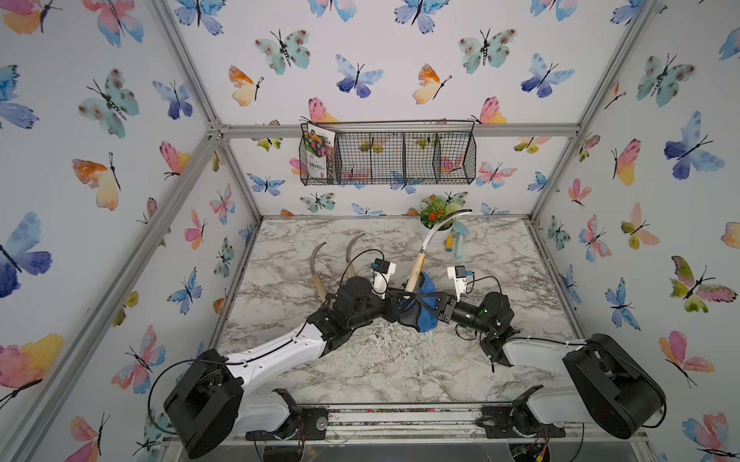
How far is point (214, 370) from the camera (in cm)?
46.4
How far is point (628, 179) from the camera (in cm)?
78.5
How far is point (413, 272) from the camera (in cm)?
76.6
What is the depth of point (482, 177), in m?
1.134
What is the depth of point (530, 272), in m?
1.056
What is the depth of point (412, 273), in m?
0.767
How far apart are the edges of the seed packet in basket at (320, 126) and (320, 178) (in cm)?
15.5
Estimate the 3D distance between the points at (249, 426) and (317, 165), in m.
0.719
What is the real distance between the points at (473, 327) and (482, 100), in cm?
68.5
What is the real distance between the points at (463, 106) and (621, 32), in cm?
41.7
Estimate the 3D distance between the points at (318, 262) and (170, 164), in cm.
53.3
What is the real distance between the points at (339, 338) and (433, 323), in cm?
26.1
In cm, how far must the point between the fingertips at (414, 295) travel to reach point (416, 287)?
2.6
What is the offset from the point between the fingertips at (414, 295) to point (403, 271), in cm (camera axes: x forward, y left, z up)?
0.5, 2.9, 6.5
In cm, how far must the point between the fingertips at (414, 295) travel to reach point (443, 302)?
7.8
